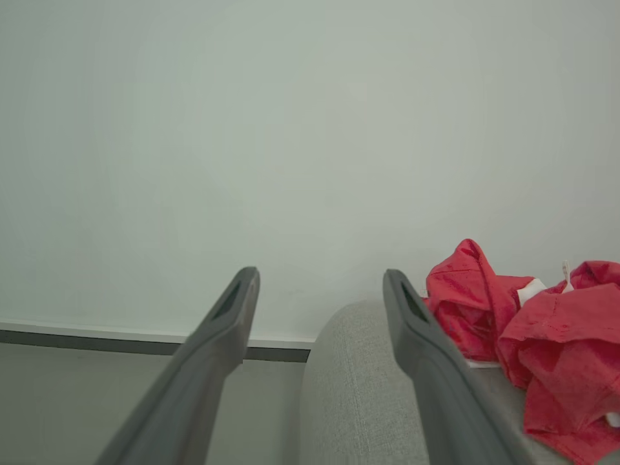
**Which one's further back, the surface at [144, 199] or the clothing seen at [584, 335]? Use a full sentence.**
In terms of distance to the camera, between the surface at [144, 199] and the clothing seen at [584, 335] the larger belongs to the surface at [144, 199].

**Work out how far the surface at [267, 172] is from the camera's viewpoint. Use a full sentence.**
The z-distance from the camera to the surface at [267, 172] is 62.6 cm.

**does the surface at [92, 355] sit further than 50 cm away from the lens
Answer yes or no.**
yes

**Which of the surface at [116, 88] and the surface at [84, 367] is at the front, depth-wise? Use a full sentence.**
Checking the surface at [116, 88] against the surface at [84, 367], the one with less depth is the surface at [116, 88].

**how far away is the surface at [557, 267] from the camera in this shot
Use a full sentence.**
The surface at [557, 267] lies at roughly 71.1 cm from the camera.

